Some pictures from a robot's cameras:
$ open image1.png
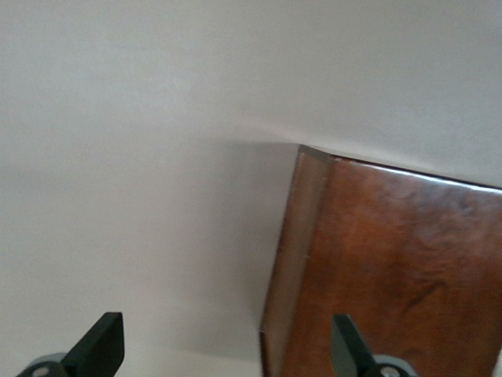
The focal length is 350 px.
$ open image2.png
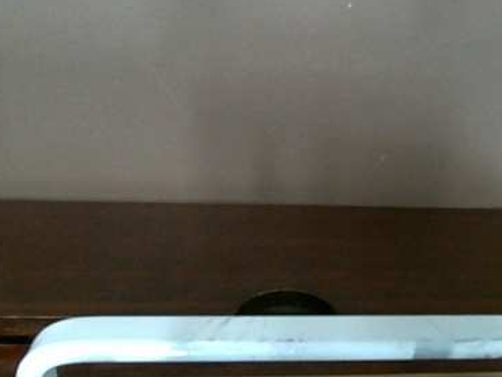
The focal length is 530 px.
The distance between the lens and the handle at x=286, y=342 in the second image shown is 147 millimetres.
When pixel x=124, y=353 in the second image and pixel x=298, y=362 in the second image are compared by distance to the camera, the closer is pixel x=124, y=353 in the second image.
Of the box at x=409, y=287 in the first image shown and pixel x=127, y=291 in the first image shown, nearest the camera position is the box at x=409, y=287 in the first image shown.
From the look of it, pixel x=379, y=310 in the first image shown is 397 millimetres from the camera.
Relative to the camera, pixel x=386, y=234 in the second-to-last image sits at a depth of 382 millimetres.
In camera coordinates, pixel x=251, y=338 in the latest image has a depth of 148 millimetres.
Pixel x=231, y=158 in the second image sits 288 millimetres from the camera.
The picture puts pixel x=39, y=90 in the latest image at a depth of 274 millimetres.
